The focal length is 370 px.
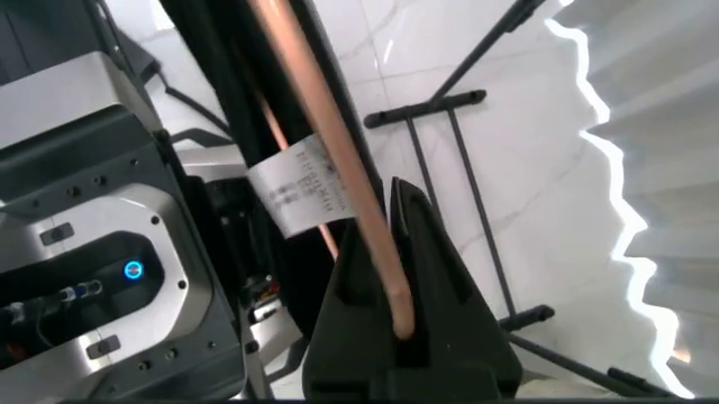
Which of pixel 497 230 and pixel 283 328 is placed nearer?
pixel 283 328

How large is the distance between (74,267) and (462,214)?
3.327 feet

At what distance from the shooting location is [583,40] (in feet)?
4.023

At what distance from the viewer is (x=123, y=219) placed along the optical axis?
31.5 cm

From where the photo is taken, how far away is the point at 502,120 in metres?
1.196

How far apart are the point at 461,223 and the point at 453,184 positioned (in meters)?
0.127

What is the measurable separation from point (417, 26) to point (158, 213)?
3.660 ft

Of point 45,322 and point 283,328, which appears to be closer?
point 45,322

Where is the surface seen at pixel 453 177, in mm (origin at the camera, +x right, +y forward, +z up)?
(305, 1158, 78)

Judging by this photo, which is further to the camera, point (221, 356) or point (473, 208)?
point (473, 208)

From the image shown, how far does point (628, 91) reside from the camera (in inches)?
44.66

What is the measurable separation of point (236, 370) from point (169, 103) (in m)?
0.971

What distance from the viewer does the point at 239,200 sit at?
847 mm

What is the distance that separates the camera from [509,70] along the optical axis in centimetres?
121.3

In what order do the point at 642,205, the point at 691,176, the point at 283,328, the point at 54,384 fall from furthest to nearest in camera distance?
the point at 642,205 > the point at 691,176 > the point at 283,328 > the point at 54,384

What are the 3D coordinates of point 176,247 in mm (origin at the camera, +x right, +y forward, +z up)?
(-158, 317, -39)

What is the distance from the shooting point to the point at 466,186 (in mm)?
1161

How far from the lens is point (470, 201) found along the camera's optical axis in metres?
1.159

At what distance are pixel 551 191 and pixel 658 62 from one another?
0.458 metres

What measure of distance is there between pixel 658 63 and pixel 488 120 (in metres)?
0.480

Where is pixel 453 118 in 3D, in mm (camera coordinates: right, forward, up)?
(310, 1174, 271)

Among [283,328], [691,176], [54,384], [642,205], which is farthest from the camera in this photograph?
[642,205]

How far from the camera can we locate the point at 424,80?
117.2 cm
